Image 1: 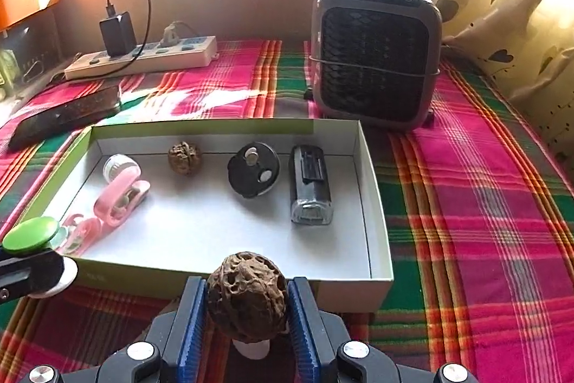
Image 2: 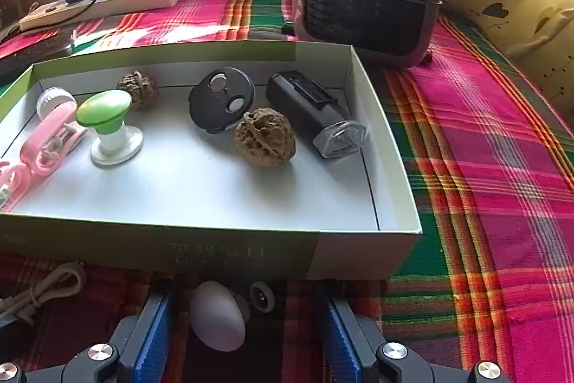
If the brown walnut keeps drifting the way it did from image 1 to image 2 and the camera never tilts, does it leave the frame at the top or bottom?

top

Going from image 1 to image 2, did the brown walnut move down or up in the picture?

up

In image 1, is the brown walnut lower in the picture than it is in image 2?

yes

